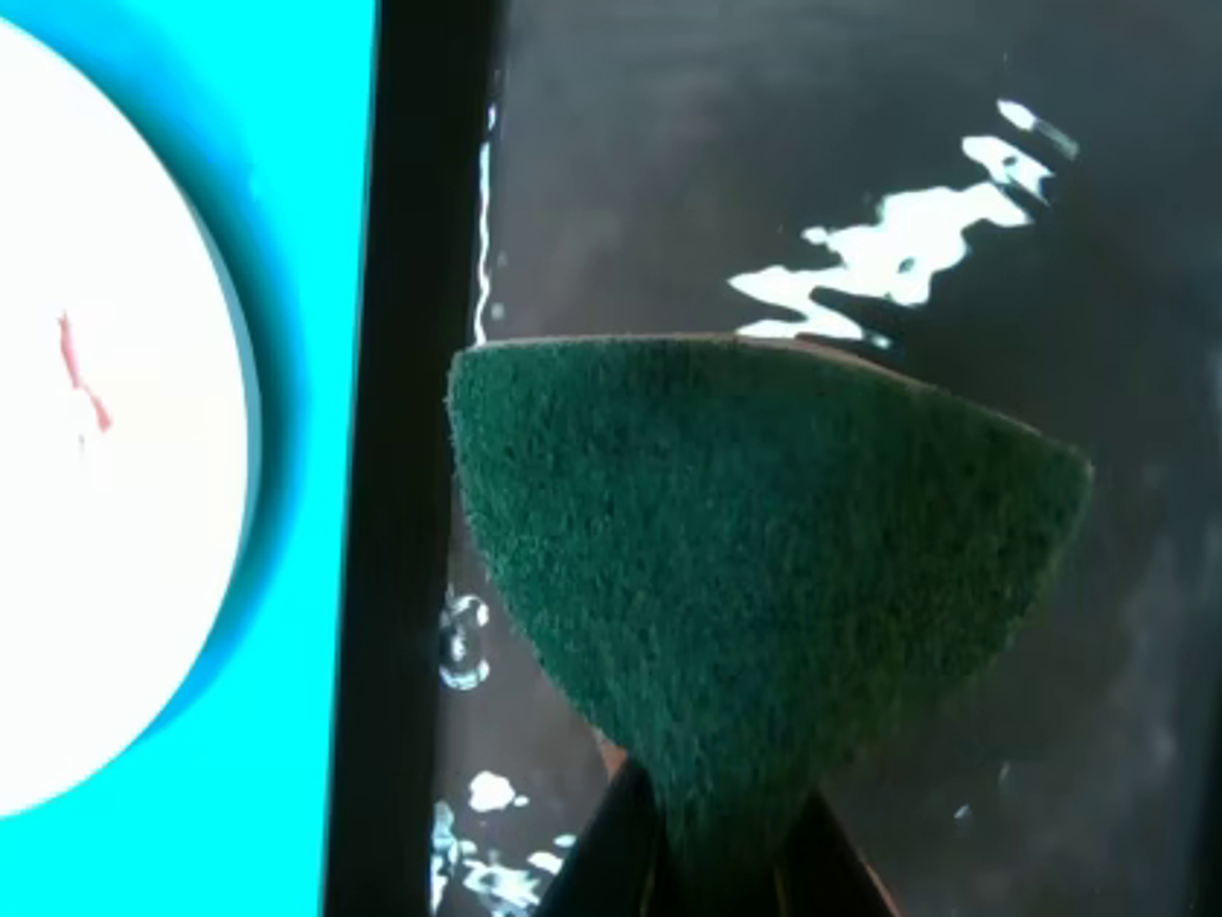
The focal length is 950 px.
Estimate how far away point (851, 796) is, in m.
0.213
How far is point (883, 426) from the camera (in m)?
0.080
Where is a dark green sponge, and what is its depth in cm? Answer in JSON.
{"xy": [772, 528], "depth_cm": 7.7}
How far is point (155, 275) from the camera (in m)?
0.212
